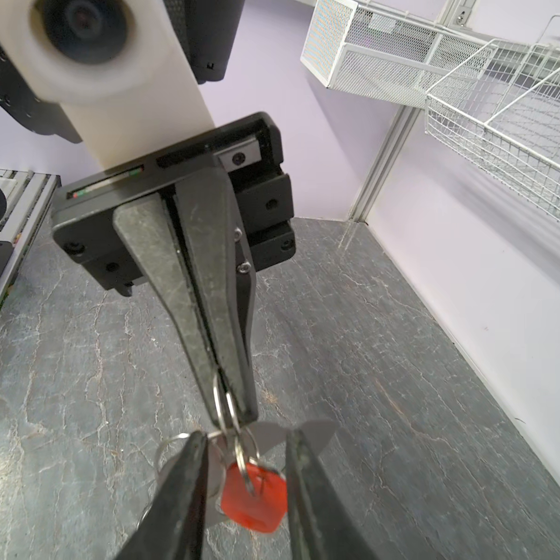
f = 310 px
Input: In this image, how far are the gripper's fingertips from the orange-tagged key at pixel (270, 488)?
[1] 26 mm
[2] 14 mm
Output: [2]
